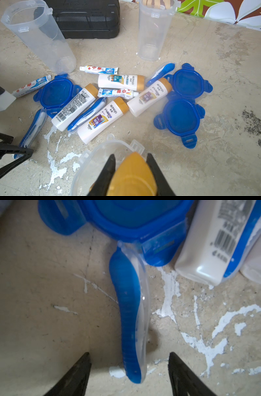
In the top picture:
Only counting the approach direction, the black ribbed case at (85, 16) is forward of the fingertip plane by 313mm.
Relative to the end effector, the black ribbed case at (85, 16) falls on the left.
